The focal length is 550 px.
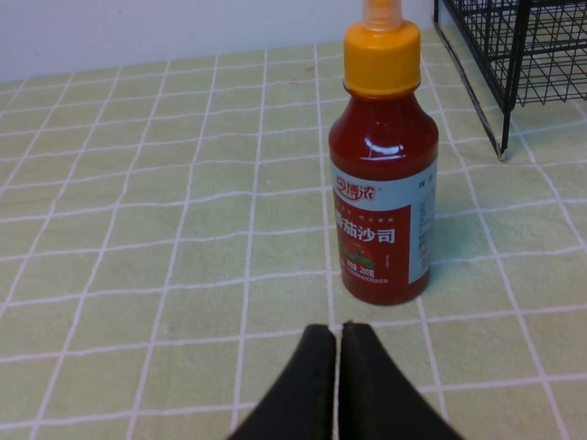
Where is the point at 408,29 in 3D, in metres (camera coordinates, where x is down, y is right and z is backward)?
(-0.074, 0.044, -0.213)

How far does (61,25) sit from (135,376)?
1.281 feet

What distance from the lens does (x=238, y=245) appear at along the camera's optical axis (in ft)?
1.127

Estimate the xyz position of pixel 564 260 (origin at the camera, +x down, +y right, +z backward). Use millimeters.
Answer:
(22, 150, -298)

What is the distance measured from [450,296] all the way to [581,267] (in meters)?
0.073

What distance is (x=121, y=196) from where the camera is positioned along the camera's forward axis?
15.68 inches

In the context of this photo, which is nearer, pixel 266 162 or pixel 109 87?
pixel 266 162

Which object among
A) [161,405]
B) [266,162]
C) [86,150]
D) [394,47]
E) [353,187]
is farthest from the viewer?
[86,150]

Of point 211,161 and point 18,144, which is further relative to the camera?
point 18,144

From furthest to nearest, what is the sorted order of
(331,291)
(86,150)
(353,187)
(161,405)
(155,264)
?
(86,150) > (155,264) > (331,291) > (161,405) > (353,187)

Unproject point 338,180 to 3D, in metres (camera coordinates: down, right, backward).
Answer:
(-0.018, 0.021, -0.252)

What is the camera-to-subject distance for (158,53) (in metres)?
0.558

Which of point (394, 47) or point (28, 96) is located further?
point (28, 96)

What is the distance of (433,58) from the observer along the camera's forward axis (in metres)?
0.493

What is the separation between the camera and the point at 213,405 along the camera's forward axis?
0.864 feet

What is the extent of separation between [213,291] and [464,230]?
0.500 feet

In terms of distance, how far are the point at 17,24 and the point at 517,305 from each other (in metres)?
0.505

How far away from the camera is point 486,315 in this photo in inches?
10.98

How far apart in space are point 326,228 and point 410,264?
0.083 metres

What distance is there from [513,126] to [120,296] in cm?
29.4

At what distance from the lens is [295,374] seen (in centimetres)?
9.2

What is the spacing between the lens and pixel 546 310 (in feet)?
0.905

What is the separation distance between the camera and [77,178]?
424mm
